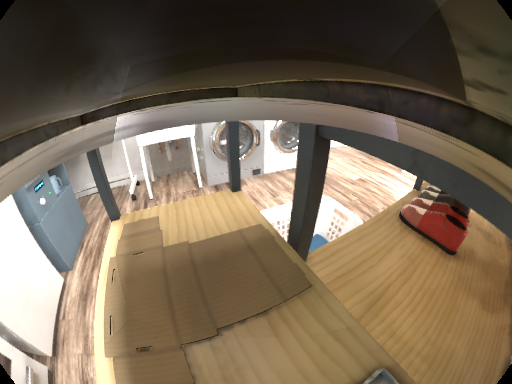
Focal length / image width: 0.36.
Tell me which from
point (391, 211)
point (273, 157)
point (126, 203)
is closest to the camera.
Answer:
point (391, 211)

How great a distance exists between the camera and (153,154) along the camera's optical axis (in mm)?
1890

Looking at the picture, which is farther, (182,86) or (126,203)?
(126,203)

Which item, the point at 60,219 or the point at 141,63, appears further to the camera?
the point at 60,219

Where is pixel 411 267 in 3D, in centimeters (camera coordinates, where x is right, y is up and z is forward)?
(40.6, -19.7, 33.6)

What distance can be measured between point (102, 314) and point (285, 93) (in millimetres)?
417

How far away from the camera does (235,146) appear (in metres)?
0.414

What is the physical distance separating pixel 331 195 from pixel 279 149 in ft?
2.340

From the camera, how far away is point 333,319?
0.603 feet

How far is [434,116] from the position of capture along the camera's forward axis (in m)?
0.080

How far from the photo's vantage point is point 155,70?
8.3cm

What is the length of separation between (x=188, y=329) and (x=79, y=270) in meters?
1.310

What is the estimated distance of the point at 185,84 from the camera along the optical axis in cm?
20.4

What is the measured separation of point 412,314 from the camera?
0.229m

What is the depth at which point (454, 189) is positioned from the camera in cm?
8.9

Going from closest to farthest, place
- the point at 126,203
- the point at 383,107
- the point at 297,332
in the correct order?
the point at 383,107
the point at 297,332
the point at 126,203

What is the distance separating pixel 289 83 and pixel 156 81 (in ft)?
0.554

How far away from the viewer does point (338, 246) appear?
43.4cm

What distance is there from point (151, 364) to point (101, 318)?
108mm

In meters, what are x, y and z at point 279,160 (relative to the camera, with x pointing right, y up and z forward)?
(0.259, 0.347, 2.016)

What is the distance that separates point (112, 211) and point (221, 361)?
382 mm

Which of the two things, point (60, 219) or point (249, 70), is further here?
point (60, 219)

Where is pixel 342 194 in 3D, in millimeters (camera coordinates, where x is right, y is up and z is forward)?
(831, -24, 1651)
